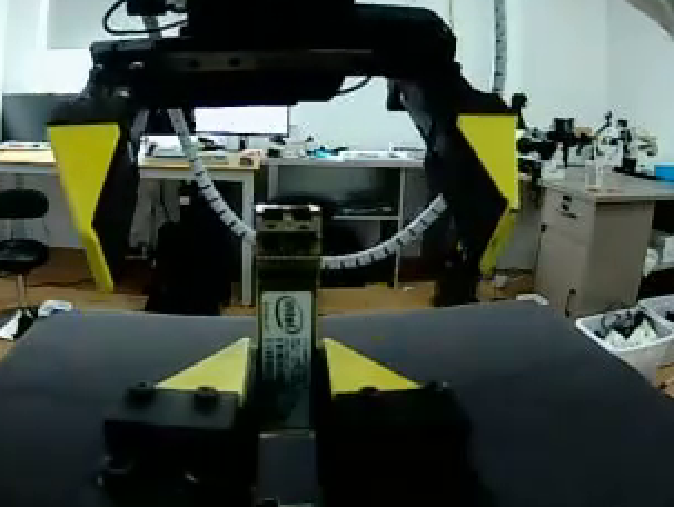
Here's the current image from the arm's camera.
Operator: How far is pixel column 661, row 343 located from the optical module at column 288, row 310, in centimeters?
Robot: 199.7
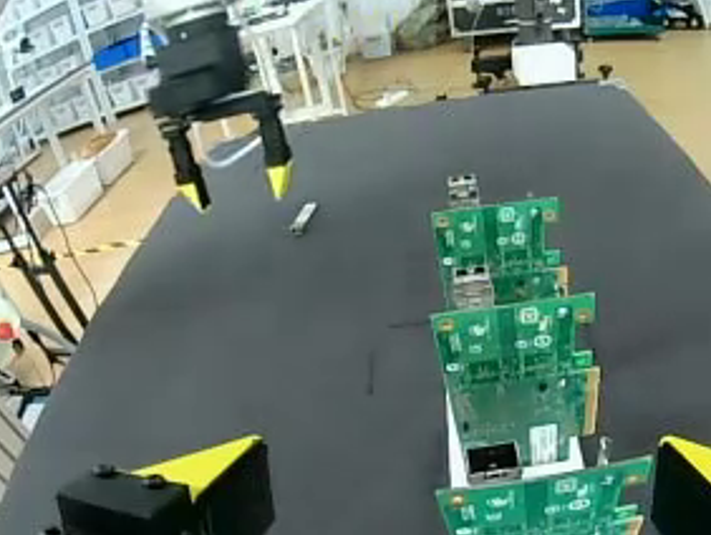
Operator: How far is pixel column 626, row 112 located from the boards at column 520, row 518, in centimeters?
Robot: 64.9
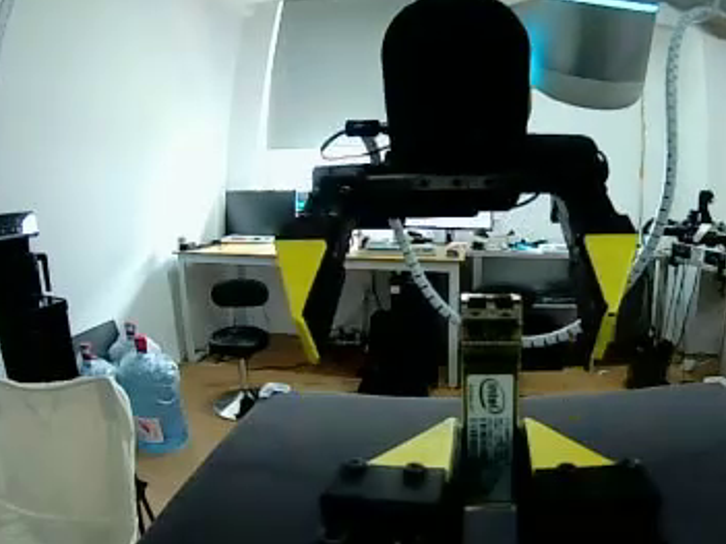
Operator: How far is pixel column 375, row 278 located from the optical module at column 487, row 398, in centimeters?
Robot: 285.7
